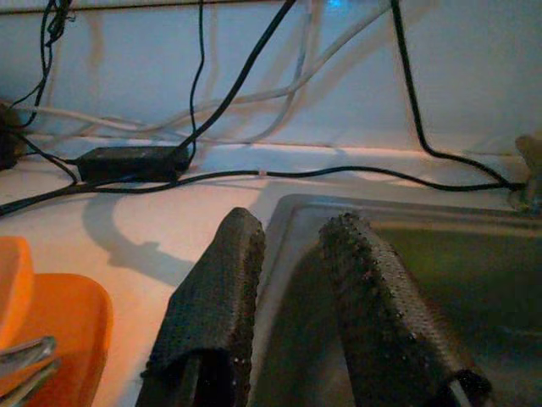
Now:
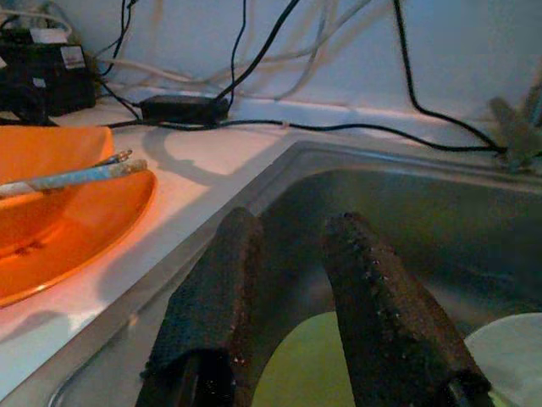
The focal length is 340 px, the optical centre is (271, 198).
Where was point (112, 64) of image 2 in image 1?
[34, 112]
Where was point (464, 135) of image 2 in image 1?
[473, 173]
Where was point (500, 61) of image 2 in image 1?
[508, 90]
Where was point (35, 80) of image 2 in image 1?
out of view
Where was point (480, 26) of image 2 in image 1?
[485, 53]
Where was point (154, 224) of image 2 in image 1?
[116, 379]
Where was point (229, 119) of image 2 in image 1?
[191, 171]
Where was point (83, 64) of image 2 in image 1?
out of view
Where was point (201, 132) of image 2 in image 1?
[158, 194]
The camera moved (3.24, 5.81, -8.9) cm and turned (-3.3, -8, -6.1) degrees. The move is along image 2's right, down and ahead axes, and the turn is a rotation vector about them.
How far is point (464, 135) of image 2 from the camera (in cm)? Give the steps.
Match in image 1: (473, 173)
Lens distortion: small
Corrected for the turn = (473, 173) rotated by (3.3, 8, 6.1) degrees = (547, 176)
Parallax in x = 547 - 464 = 83 px
Pixels from centre = 547 - 271 = 276 px
Depth = (focal length · move right - pixels from centre · move ahead) / parallax = (340 · 3.24 - 276 · (-8.9)) / 83 = (1101.6 - (-2456.4)) / 83 = 3558 / 83 = 42.9 cm
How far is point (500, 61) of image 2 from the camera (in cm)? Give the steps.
Match in image 1: (508, 90)
Lens distortion: small
Corrected for the turn = (508, 90) rotated by (3.3, 8, 6.1) degrees = (606, 86)
Parallax in x = 606 - 500 = 106 px
Pixels from centre = 606 - 271 = 335 px
Depth = (focal length · move right - pixels from centre · move ahead) / parallax = (340 · 3.24 - 335 · (-8.9)) / 106 = (1101.6 - (-2981.5)) / 106 = 4083.1 / 106 = 38.5 cm
